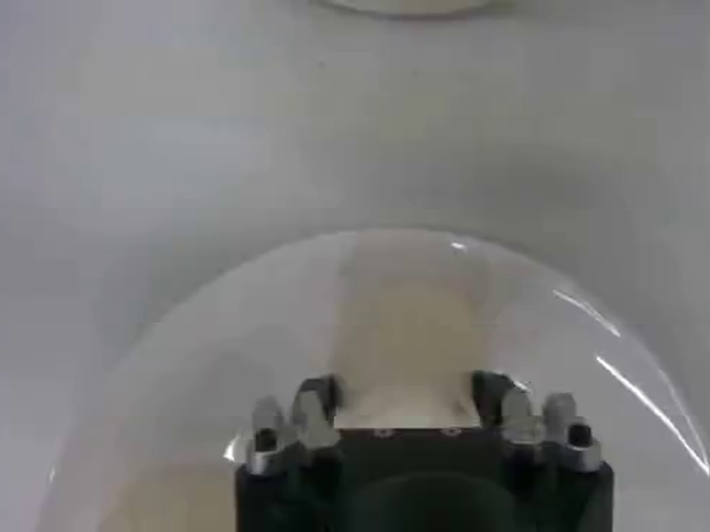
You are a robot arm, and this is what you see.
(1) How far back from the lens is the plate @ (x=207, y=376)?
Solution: 0.220 m
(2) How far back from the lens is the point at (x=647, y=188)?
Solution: 0.242 m
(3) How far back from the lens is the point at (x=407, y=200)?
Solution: 0.245 m
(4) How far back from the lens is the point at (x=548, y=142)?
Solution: 0.248 m
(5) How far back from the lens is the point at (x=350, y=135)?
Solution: 0.253 m
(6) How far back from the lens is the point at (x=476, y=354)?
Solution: 0.220 m
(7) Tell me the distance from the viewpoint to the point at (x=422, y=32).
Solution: 0.261 m
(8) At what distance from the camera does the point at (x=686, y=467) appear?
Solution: 0.208 m
